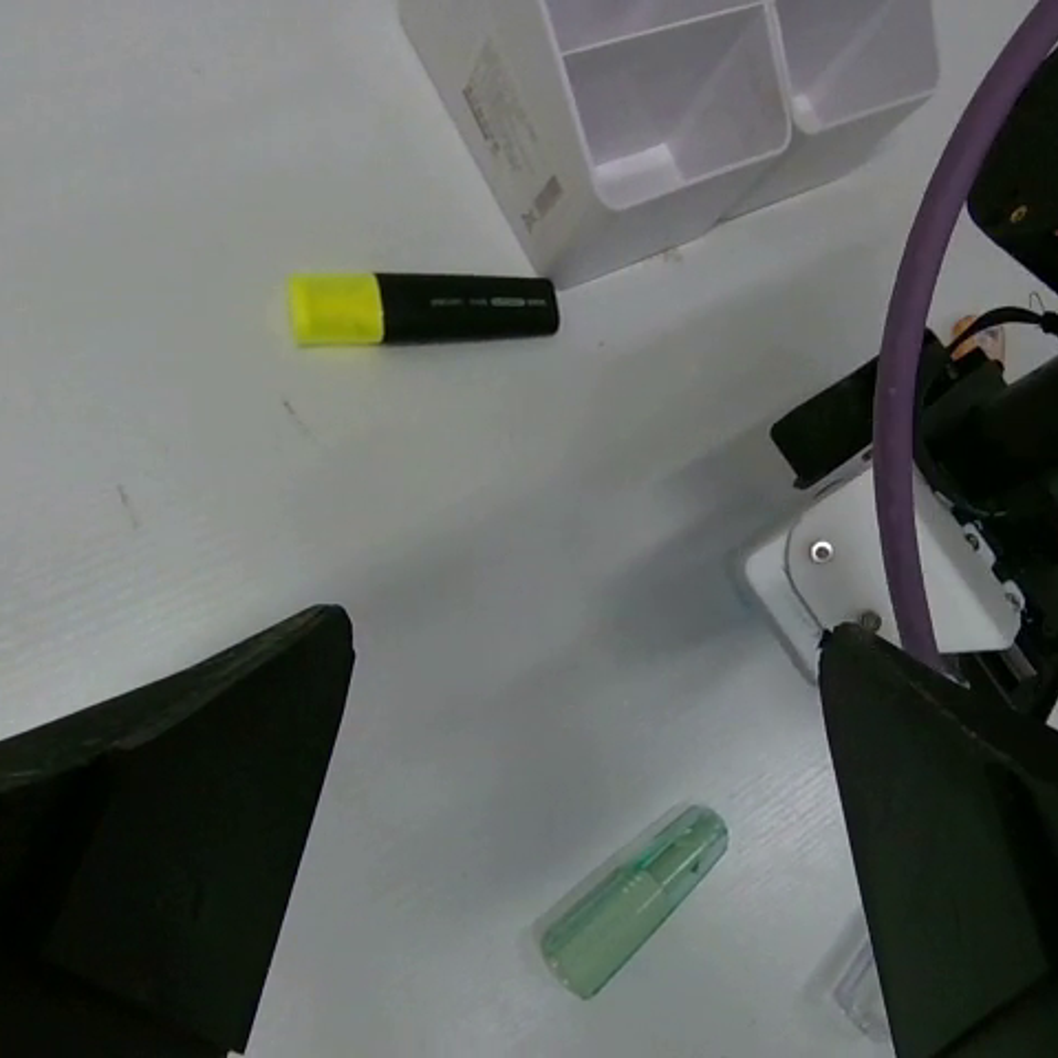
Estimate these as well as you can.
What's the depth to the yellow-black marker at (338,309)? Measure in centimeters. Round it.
32 centimeters
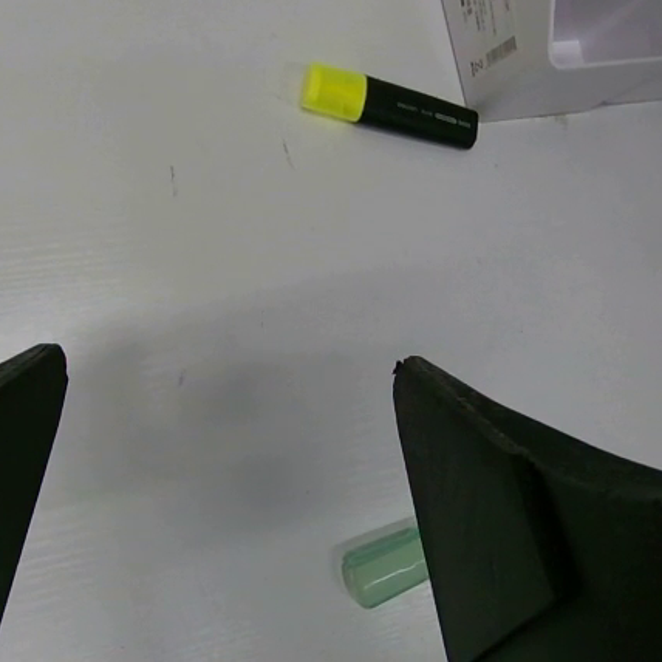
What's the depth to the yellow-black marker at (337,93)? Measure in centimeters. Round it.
33 centimeters
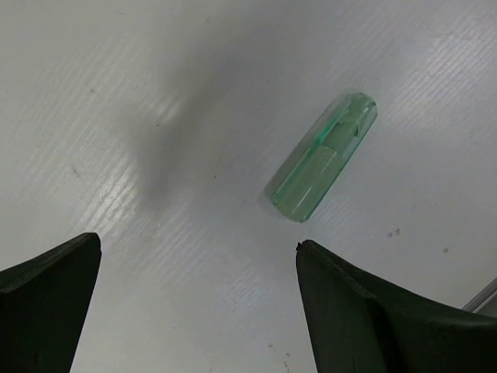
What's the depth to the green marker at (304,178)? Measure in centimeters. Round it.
22 centimeters
